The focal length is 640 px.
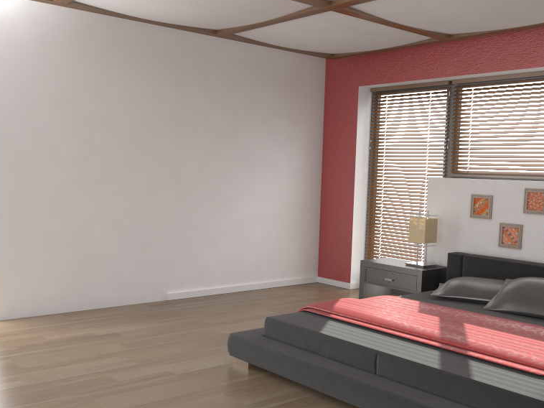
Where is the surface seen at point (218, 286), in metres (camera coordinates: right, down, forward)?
(-0.52, 0.81, 6.19)

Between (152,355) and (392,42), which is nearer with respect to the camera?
(152,355)

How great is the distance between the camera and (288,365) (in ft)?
11.6

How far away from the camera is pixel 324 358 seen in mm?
3479

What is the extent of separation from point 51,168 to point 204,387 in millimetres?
2465

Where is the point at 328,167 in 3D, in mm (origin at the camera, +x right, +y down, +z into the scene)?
(611, -399, 6900)

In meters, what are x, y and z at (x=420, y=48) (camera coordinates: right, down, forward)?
(1.38, -1.44, 5.95)

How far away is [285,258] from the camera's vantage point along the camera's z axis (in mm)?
6719

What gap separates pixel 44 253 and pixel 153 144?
1.32 m

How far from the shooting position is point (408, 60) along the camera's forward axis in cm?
606

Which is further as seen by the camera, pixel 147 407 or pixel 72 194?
pixel 72 194

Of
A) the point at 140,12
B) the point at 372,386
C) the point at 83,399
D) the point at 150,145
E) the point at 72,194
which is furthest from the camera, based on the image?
the point at 150,145

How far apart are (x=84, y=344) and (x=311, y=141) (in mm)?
3467

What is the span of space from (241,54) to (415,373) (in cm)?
402

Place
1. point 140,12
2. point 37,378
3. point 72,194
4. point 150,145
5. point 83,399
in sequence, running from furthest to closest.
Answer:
point 150,145 > point 72,194 > point 140,12 > point 37,378 > point 83,399

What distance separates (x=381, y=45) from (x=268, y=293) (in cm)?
257

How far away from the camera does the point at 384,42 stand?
5.54 metres

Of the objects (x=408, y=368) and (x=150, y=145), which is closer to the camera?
(x=408, y=368)

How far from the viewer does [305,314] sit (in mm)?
4028

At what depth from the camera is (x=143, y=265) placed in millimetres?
5661

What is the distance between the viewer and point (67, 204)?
17.1ft

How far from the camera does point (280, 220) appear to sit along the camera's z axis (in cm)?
664

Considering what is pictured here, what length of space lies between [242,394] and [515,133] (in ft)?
11.1
